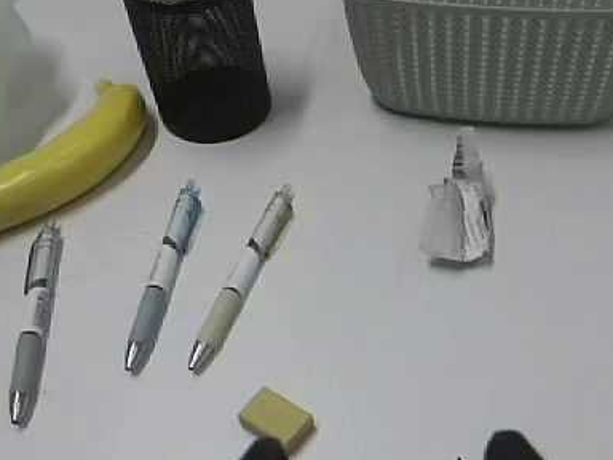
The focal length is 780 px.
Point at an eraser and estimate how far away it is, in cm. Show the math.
Position in the image: (276, 419)
Endpoints: (247, 402), (307, 439)
Span in the image = √((307 − 247)² + (439 − 402)²) = 70 px
Physical span ≈ 3.5 cm
Depth = focal length × physical span ÷ span in the image = 780 × 3.5 ÷ 70 = 39.0 cm
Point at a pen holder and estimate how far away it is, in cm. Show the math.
Position in the image: (193, 53)
Endpoints: (145, 66), (261, 44)
Span in the image = √((261 − 145)² + (66 − 44)²) = 118 px
Physical span ≈ 7.5 cm
Depth = focal length × physical span ÷ span in the image = 780 × 7.5 ÷ 118 = 49.6 cm
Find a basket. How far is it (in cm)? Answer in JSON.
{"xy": [505, 47], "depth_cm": 47.3}
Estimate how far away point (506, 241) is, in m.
0.464
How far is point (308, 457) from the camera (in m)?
0.379
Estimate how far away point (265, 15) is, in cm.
62.7
